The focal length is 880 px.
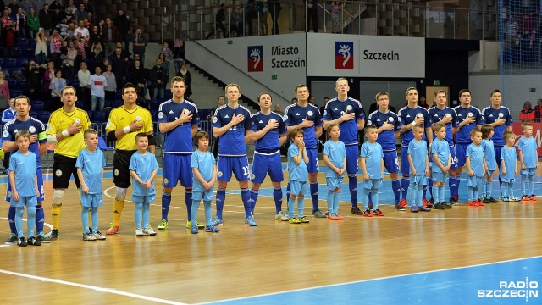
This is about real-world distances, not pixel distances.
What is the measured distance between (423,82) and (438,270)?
2804cm

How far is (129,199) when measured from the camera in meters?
19.2

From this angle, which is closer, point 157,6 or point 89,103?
point 89,103

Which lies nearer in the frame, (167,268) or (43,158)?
(167,268)

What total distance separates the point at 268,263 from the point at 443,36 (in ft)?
91.7

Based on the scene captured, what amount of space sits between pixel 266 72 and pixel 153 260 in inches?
938

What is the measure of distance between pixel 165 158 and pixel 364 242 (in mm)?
3610

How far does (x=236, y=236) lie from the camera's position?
13.3 m

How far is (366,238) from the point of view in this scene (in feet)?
42.8

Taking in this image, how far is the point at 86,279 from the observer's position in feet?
32.8

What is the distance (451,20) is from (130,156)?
85.8 feet

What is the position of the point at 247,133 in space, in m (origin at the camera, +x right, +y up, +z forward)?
(-0.39, 0.32, 14.65)

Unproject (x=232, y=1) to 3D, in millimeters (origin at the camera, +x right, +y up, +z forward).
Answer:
(-1608, 6307, 36562)

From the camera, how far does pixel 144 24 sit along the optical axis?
125ft

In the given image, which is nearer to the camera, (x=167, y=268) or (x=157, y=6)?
(x=167, y=268)

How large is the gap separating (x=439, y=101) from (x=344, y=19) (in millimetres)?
17263

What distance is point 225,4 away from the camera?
117 feet

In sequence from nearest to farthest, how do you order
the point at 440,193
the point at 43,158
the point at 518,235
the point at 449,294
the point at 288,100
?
the point at 449,294 → the point at 518,235 → the point at 440,193 → the point at 43,158 → the point at 288,100

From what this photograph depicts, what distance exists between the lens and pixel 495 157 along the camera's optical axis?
727 inches

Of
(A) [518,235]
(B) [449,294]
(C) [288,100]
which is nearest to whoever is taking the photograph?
(B) [449,294]

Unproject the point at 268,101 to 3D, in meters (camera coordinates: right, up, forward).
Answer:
(-0.05, 0.86, 14.76)

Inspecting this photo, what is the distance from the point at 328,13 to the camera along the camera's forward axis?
3344 cm

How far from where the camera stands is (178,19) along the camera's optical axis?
37188 mm
